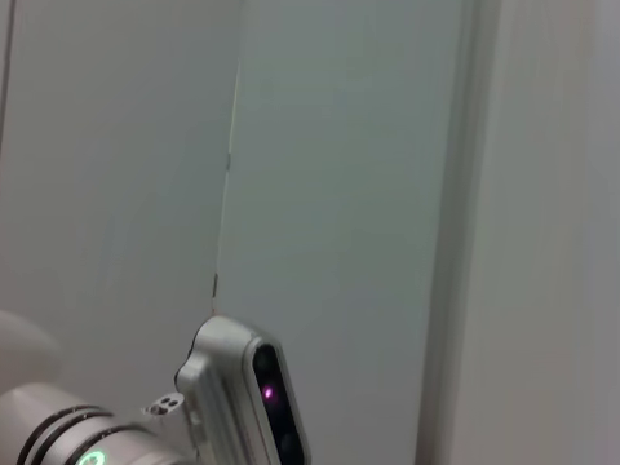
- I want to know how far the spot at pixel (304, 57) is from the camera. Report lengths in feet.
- 4.4 feet
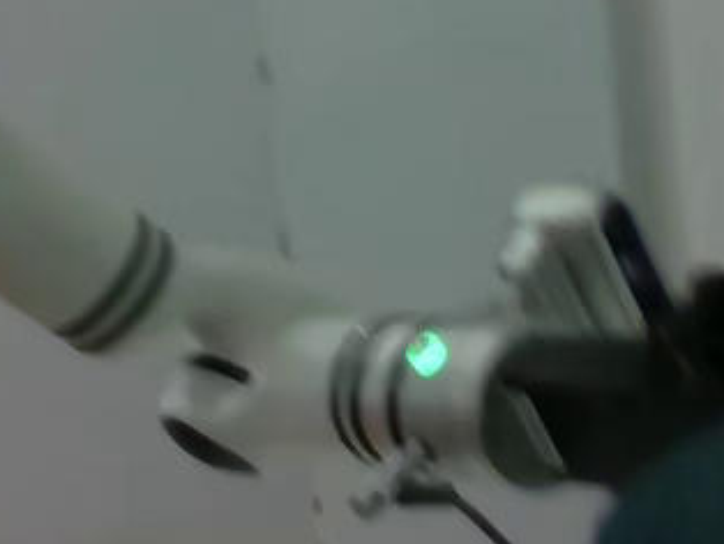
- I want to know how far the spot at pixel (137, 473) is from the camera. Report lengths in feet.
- 5.4 feet
